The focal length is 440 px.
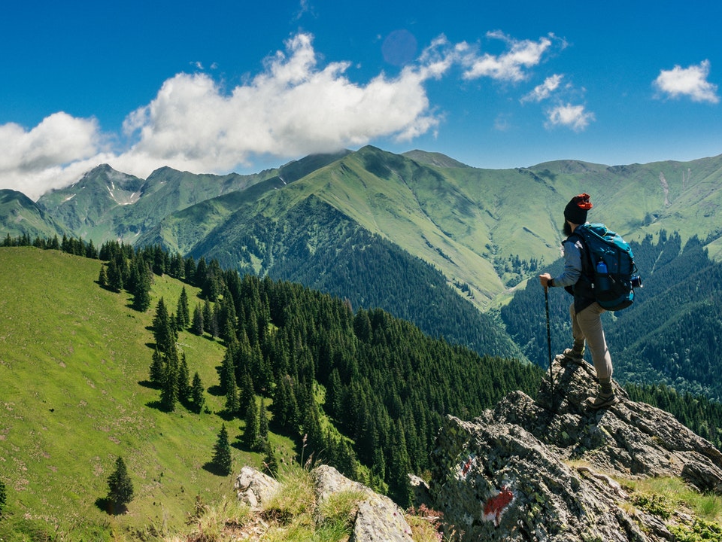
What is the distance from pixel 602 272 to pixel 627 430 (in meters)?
4.92

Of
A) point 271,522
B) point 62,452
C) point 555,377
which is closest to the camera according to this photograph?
point 271,522

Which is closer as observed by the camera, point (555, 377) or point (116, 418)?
point (555, 377)

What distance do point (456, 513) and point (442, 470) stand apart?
70.4 inches

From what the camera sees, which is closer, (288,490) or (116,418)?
(288,490)

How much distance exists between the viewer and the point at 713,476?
35.9ft

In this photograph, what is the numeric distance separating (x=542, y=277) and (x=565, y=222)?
1.56 metres

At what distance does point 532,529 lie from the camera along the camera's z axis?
7909mm

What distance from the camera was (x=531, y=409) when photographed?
15.8m

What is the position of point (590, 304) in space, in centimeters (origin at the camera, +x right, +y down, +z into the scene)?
(577, 85, 1172)

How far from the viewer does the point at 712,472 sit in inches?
434

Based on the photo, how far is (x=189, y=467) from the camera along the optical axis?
238 feet

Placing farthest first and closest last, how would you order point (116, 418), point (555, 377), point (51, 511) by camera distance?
1. point (116, 418)
2. point (51, 511)
3. point (555, 377)

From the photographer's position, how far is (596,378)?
14.2m

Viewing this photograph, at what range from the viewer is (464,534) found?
9.13m

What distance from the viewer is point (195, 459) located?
75.5 metres

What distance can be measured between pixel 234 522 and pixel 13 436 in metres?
70.4

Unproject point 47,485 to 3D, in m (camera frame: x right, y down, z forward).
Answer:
(-40.62, 27.63, 53.07)

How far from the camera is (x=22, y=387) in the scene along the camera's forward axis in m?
67.6

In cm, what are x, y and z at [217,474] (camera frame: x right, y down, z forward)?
(-2539, 3574, 7490)

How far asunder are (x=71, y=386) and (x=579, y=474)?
88.4 metres

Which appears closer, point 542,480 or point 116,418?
point 542,480

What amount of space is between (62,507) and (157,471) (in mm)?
16585
